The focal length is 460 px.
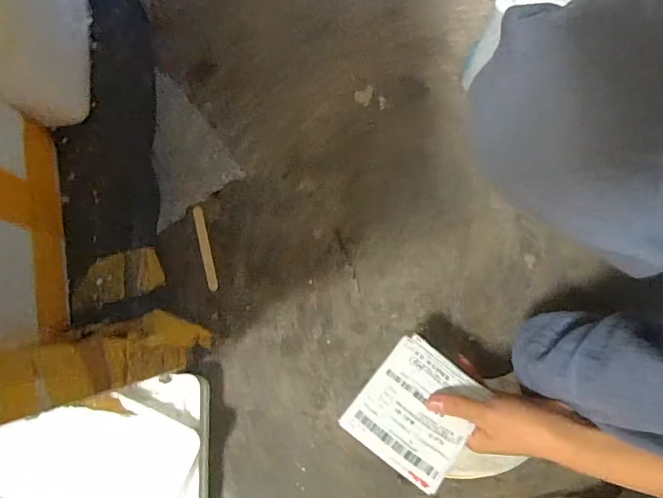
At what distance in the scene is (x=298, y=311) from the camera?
0.58 m

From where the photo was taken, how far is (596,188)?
0.798 ft

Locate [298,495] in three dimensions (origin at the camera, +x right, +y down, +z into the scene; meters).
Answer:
(-0.039, 0.290, 0.547)

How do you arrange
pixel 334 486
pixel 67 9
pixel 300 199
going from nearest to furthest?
1. pixel 67 9
2. pixel 334 486
3. pixel 300 199

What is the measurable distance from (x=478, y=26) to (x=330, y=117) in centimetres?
24.5

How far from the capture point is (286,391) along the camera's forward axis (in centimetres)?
57.2

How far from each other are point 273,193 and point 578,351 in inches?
15.88

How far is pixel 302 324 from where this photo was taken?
582 millimetres

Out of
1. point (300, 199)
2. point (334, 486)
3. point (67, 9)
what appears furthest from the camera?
point (300, 199)

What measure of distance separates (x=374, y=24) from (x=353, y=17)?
0.102 feet

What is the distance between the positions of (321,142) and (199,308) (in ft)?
0.89

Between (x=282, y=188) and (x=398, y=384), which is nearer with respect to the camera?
(x=398, y=384)

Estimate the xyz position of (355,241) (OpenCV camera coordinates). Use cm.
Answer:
(3.2, -1.0, 61.1)

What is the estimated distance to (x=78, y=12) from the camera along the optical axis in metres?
0.44

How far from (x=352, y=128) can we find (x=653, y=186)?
44.3 cm

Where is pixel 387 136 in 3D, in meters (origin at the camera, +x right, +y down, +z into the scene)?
(0.076, -0.154, 0.634)

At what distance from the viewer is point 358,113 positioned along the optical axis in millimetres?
640

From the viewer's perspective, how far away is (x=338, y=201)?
62.4 centimetres

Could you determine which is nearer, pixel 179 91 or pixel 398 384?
pixel 398 384

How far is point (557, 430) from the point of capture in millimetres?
395

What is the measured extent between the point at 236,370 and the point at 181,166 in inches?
10.71

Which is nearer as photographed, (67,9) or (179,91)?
(67,9)

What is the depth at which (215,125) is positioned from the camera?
2.055 feet
